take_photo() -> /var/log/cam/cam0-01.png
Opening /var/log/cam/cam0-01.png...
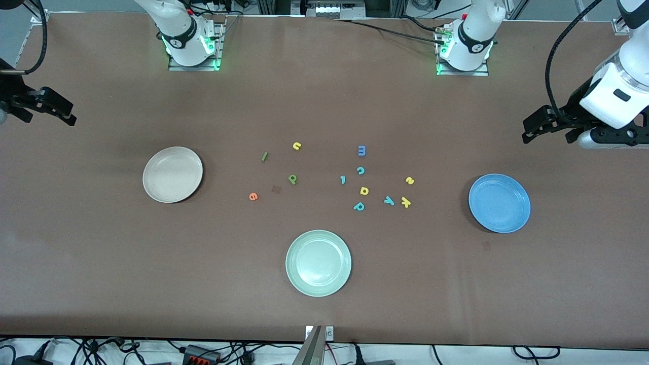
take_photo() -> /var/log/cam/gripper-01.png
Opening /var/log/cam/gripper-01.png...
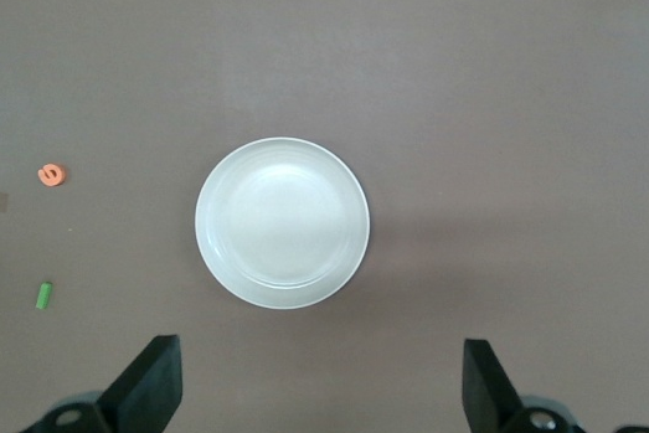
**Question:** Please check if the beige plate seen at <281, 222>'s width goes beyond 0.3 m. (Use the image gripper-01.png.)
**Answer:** nope

